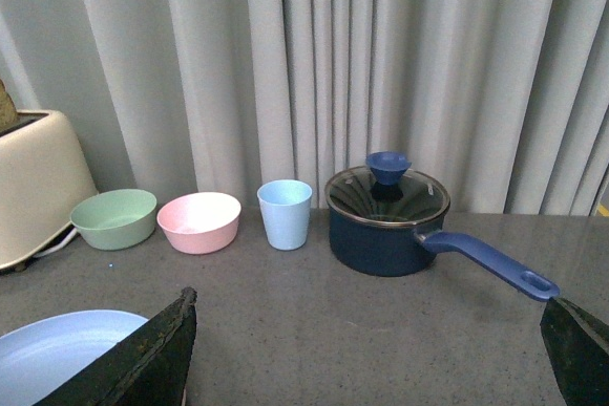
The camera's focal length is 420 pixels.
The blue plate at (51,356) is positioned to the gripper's left.
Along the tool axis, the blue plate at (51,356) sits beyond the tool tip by 20.9 cm.
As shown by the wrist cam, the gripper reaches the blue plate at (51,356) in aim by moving down.
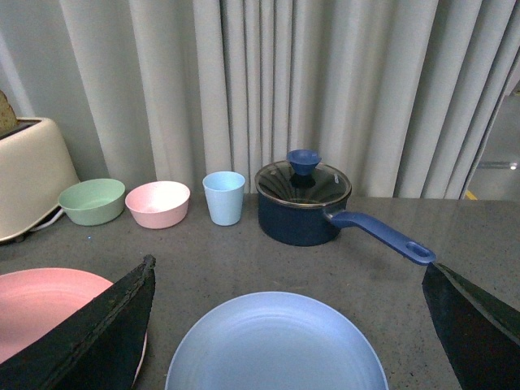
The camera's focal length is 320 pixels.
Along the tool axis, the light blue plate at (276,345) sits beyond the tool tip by 16.9 cm.
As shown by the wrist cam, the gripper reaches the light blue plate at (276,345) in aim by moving down.
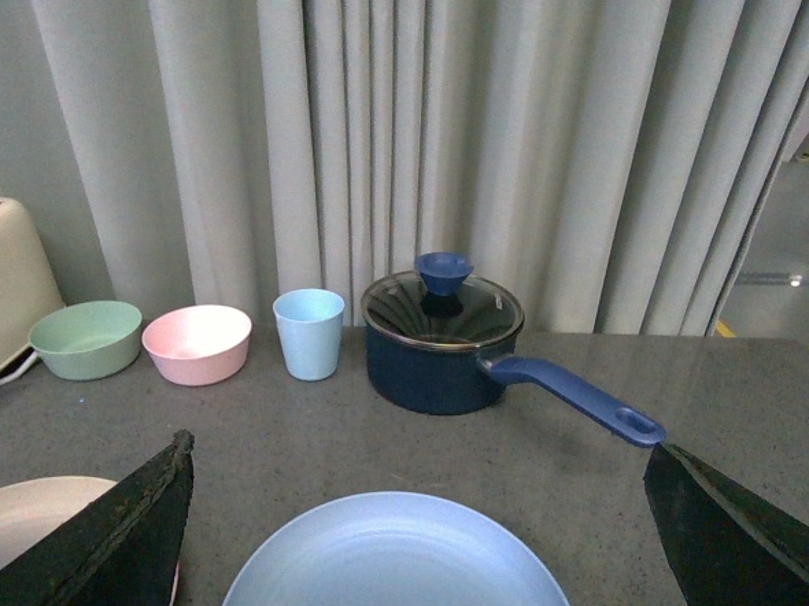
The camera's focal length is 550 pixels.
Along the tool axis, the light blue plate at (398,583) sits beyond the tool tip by 17.0 cm.
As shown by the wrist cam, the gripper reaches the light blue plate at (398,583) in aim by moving down.
